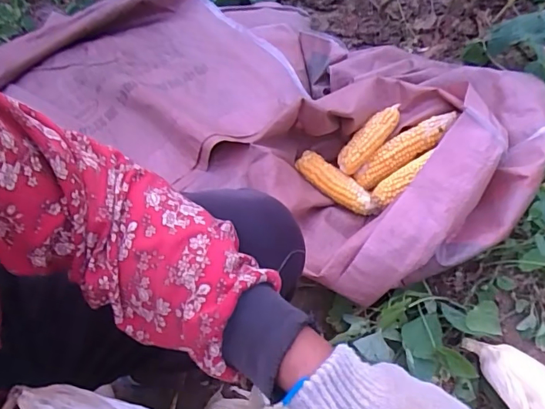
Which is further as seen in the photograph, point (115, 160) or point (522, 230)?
point (522, 230)

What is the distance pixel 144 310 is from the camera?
13.43 inches

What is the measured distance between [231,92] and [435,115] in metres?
0.359

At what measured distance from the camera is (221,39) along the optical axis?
3.367 ft

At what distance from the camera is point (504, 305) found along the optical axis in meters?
0.693

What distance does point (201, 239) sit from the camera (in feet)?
1.084

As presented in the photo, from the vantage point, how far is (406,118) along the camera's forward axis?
81.0 cm

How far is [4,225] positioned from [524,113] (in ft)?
2.447

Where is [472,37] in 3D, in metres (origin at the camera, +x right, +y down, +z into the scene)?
(0.478, -0.398, 1.118)

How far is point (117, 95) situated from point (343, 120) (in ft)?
1.397

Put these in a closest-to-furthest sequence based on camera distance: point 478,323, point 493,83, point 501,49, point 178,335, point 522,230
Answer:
1. point 178,335
2. point 478,323
3. point 522,230
4. point 493,83
5. point 501,49

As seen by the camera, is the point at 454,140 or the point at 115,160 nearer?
the point at 115,160

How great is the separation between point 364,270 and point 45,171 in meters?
0.433

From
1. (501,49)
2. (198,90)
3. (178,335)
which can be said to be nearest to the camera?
(178,335)

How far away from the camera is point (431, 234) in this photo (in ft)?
2.065

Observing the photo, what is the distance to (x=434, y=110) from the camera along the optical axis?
0.793 m

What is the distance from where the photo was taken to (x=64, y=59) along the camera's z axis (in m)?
0.997

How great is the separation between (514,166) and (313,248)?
0.327 m

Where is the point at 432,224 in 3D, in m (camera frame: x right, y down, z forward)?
(0.217, 0.027, 0.634)

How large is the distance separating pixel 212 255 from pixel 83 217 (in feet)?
0.298

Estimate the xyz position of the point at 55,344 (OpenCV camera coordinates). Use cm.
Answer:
(-21.0, 13.5, 45.3)

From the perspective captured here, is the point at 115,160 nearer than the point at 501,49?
Yes

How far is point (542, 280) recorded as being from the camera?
696 mm
